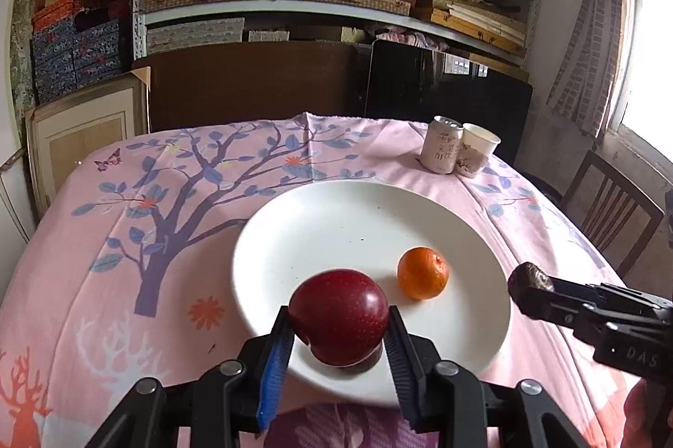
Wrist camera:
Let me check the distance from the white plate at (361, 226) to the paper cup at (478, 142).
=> 0.282 m
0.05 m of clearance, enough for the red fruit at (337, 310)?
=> yep
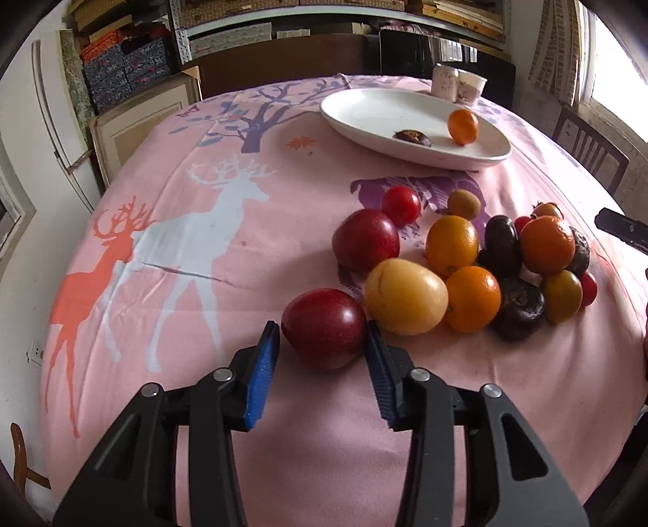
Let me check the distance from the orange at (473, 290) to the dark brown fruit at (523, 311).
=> 0.044 m
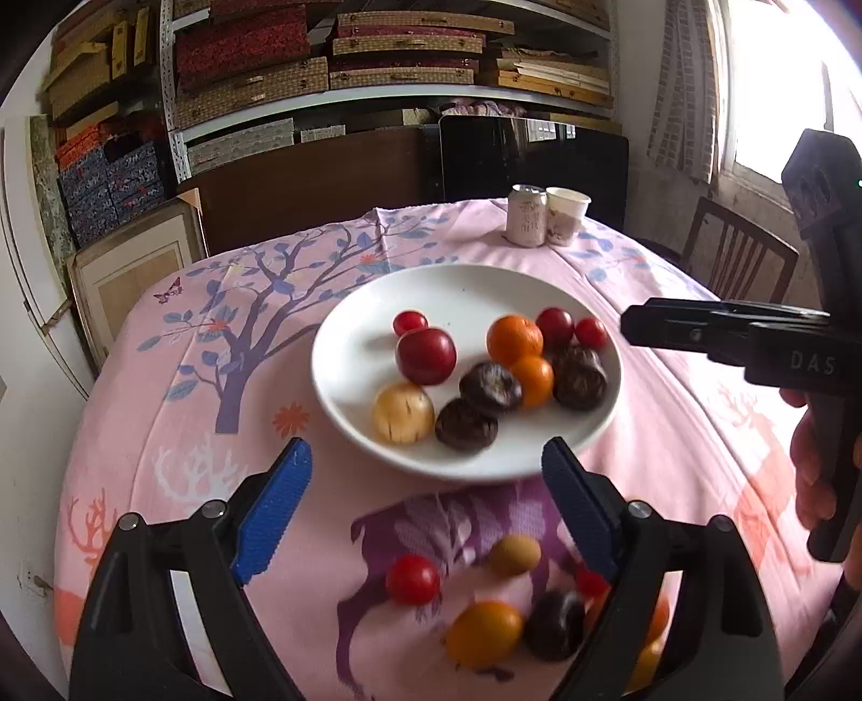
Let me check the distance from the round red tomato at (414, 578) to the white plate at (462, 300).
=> 0.274 m
